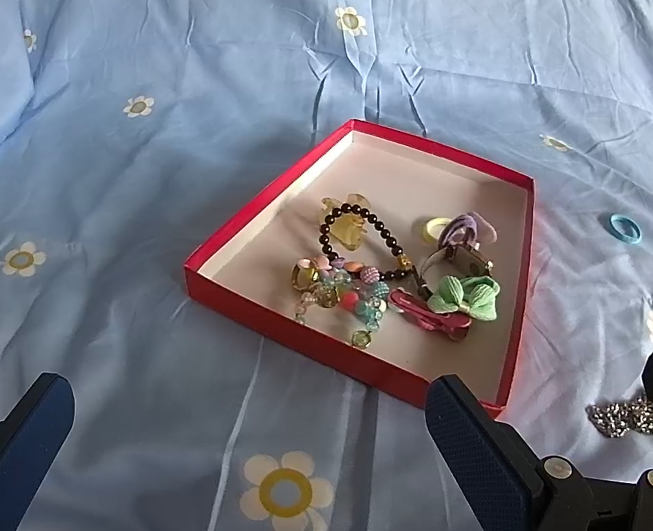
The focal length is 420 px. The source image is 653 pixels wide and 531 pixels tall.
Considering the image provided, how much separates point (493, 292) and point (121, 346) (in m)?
0.250

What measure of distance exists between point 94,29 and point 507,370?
0.721 metres

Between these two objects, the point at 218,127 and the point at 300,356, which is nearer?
the point at 300,356

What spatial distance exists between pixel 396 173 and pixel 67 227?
0.338 meters

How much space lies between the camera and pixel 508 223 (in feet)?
1.218

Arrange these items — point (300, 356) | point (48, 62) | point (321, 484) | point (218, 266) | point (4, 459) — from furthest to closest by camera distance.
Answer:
point (48, 62)
point (218, 266)
point (300, 356)
point (321, 484)
point (4, 459)

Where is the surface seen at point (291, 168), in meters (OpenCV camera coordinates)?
(-0.029, -0.083, 0.357)

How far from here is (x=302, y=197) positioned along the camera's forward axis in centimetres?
37.5

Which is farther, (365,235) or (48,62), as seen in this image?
(48,62)

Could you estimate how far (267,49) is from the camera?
0.537 m

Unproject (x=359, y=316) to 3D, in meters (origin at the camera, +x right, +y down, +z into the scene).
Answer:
(0.022, 0.033, 0.276)

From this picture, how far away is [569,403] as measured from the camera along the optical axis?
23.0 centimetres

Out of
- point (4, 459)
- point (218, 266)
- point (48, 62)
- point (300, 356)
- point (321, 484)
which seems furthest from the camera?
point (48, 62)

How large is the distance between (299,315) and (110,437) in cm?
13.9

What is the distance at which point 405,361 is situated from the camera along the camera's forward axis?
0.834ft

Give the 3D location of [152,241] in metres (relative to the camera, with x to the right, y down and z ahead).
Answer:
(-0.148, -0.021, 0.340)

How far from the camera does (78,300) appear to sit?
0.292 metres

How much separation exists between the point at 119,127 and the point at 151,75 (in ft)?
0.362

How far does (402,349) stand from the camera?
0.260 m

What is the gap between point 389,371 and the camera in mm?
223

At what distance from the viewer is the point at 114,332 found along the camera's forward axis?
0.265 metres

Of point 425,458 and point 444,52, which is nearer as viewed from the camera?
point 425,458

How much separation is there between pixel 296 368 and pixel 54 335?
18.5 cm
